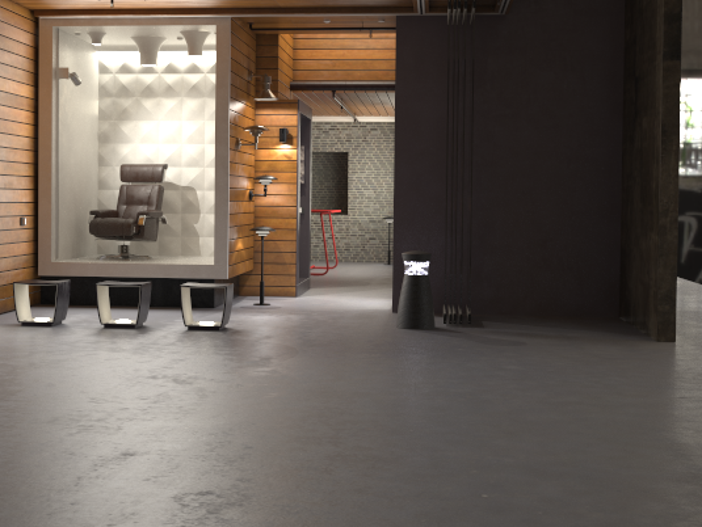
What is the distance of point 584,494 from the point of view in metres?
4.66

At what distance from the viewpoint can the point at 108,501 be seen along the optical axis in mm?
4404

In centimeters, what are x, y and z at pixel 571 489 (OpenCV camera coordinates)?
(88, 91, 474)

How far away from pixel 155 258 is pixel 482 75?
4.12 meters

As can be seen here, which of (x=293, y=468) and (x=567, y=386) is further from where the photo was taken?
(x=567, y=386)

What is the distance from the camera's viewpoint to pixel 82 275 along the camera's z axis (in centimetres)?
1199

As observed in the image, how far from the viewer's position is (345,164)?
22216mm

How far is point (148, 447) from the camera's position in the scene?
5.35 meters

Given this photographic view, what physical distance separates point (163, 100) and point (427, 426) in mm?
8440

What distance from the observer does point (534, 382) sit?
7.51m

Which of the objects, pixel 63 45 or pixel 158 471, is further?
pixel 63 45

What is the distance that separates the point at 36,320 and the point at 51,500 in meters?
6.11

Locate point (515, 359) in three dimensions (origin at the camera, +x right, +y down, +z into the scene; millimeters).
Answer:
(1190, 700, 8537)

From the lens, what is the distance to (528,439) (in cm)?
570

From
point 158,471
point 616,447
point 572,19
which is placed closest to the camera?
point 158,471

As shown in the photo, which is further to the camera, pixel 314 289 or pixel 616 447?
pixel 314 289

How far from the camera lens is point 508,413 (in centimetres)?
639

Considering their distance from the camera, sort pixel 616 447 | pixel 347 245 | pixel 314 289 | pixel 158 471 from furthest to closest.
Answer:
pixel 347 245 → pixel 314 289 → pixel 616 447 → pixel 158 471

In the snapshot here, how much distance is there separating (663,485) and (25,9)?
8859 mm

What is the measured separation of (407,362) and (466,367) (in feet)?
1.48

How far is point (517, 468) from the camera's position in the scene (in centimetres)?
508

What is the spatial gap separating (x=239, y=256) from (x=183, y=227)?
4.31 feet

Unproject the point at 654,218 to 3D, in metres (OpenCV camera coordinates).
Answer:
(2.56, -0.39, 9.94)
